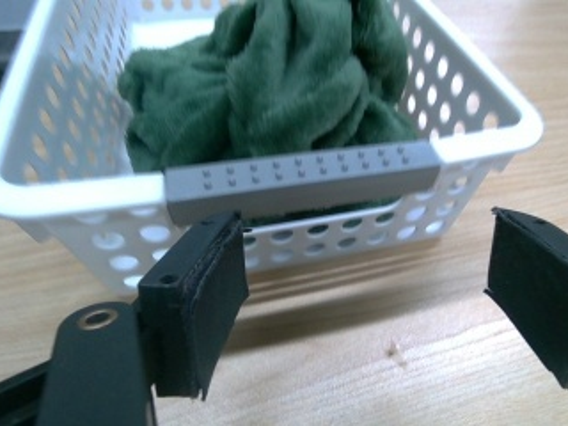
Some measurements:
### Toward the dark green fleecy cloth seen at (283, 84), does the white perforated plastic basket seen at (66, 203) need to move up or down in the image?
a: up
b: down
a

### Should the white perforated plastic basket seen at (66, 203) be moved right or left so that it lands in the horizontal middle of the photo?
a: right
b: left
a

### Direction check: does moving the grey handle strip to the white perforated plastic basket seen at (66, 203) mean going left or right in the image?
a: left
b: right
a

